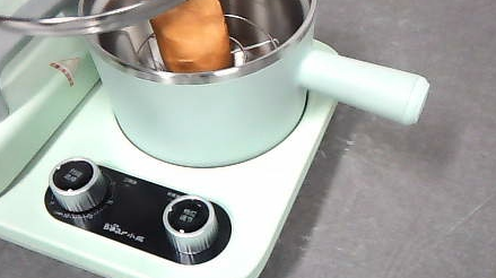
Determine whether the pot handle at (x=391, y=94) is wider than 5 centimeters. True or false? False.
